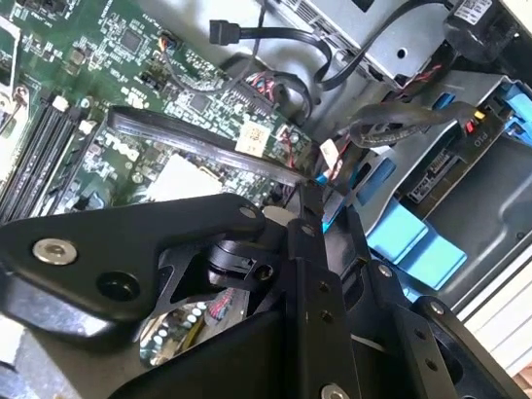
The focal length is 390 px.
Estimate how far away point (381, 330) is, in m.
0.096
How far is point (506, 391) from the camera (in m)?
0.089
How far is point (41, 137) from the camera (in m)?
0.272
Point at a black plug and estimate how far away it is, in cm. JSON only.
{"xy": [224, 31], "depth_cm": 23.9}
